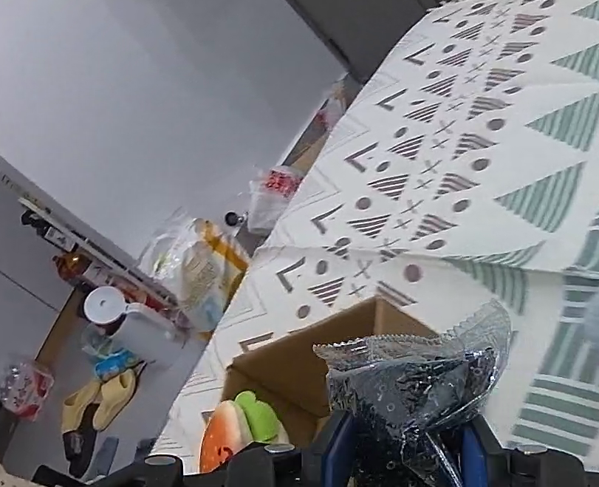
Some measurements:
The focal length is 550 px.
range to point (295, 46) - 1.63 meters
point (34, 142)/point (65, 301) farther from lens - point (65, 301)
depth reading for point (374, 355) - 0.14 meters
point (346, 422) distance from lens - 0.13 meters
